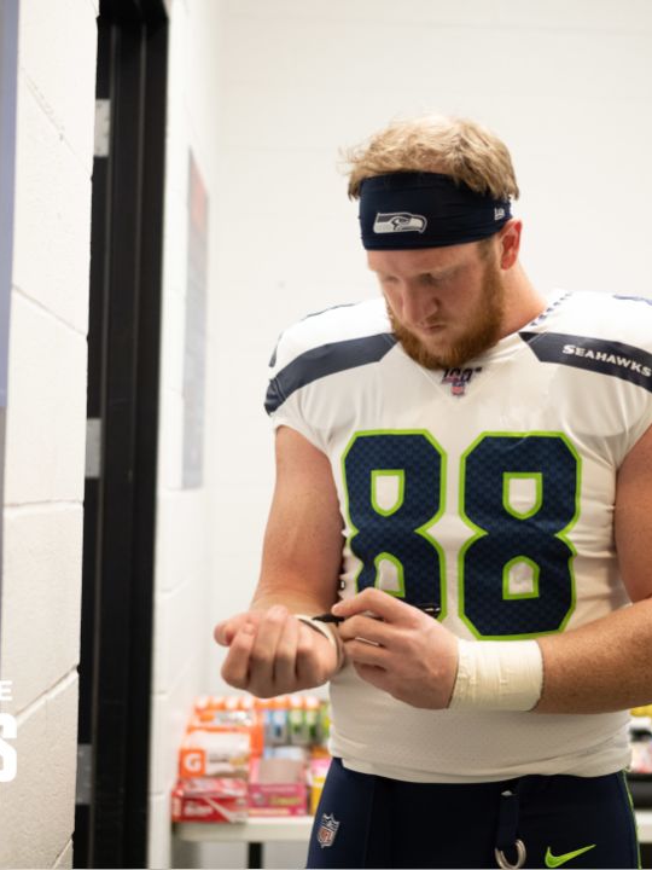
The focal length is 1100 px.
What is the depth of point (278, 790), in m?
2.641
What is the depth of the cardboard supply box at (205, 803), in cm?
261.3
